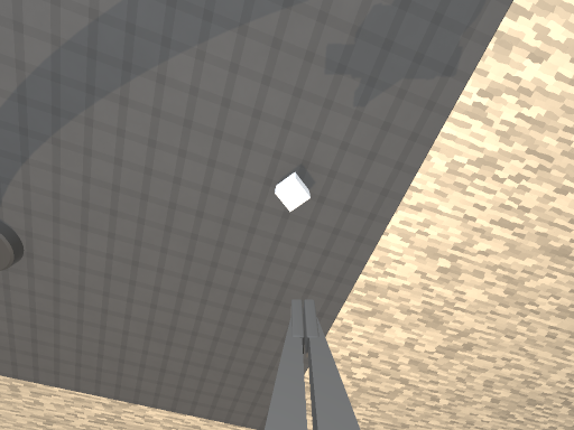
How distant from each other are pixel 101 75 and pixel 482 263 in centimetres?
176.9

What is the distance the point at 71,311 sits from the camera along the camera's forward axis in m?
0.49

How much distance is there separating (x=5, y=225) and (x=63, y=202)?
108 mm

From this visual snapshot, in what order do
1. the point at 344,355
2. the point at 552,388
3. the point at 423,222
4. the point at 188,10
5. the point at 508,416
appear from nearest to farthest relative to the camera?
the point at 188,10
the point at 423,222
the point at 344,355
the point at 552,388
the point at 508,416

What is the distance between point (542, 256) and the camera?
1.44 meters

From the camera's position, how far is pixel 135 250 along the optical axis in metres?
0.43

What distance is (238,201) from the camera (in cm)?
39.7

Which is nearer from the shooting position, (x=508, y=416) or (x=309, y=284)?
(x=309, y=284)

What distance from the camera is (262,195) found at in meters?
0.39

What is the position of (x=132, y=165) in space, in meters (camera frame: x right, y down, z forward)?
(-0.216, -0.070, 0.376)

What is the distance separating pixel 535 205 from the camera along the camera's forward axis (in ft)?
4.33

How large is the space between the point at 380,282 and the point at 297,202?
52.27 inches

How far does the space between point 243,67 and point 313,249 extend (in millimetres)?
272

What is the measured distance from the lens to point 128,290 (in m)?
0.47

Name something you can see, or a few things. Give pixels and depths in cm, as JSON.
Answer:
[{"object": "block", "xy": [293, 192], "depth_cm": 35.5}]

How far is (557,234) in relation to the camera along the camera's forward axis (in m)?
1.38

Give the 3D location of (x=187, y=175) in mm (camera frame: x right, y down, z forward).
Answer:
(-141, -56, 382)

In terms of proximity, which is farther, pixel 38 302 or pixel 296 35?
pixel 38 302
